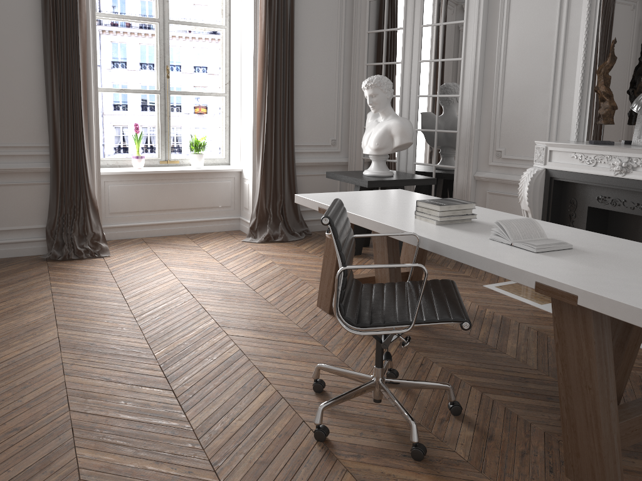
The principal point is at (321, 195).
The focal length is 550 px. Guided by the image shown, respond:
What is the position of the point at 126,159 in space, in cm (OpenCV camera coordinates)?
(-203, -38, 581)

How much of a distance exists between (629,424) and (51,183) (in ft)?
15.0

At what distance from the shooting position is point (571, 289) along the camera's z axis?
1.90 metres

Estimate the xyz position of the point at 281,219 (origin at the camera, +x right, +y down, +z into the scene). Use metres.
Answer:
(-0.41, 0.25, 5.74)

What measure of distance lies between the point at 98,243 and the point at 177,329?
199 centimetres

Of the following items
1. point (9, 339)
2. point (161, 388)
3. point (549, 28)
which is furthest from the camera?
point (549, 28)

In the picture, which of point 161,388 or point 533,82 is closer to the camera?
point 161,388

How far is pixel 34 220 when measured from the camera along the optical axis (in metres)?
4.88

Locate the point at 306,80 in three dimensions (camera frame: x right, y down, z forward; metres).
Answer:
(-0.16, -1.23, 5.92)

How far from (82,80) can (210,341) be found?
9.27 feet

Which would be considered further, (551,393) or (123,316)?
(123,316)

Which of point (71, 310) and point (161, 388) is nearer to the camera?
point (161, 388)

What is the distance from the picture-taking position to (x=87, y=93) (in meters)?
4.90

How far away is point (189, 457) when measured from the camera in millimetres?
2112

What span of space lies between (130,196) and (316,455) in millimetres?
4044

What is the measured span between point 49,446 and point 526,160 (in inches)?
159

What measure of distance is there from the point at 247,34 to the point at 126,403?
415 centimetres

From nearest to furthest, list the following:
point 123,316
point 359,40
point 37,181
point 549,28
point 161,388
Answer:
1. point 161,388
2. point 123,316
3. point 549,28
4. point 37,181
5. point 359,40

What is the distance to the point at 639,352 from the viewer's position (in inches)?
125

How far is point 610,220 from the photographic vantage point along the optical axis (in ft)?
13.6

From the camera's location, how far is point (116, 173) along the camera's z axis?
17.8 ft

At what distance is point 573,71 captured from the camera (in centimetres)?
443

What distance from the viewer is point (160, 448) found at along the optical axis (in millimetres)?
2159
